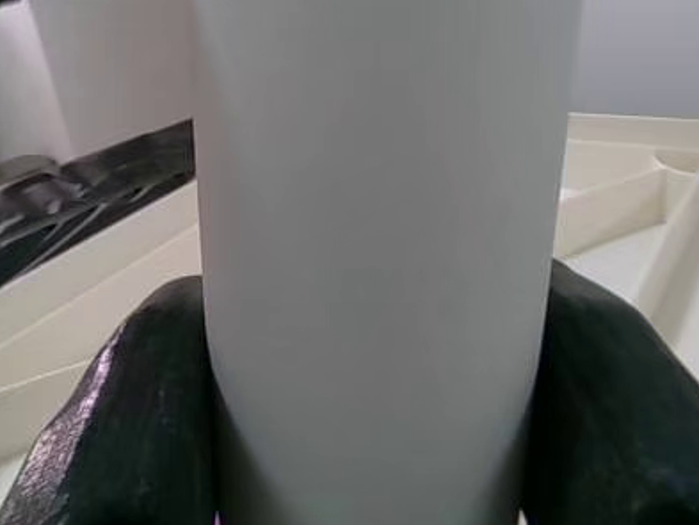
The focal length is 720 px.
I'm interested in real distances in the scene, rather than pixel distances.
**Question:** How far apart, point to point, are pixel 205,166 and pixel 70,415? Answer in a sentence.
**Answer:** I'd say 1 in.

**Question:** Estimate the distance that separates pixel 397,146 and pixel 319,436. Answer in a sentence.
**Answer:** It comes to 1 in.

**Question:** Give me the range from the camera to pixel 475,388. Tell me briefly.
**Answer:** Somewhere near 3 in.

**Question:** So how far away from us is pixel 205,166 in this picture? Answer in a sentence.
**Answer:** It's roughly 3 in from the lens.

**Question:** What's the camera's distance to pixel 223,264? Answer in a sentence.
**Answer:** That's 3 in.

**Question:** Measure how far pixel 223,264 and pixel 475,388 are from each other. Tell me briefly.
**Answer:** Close to 1 in.

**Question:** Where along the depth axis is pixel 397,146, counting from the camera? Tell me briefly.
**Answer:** Roughly 2 in.

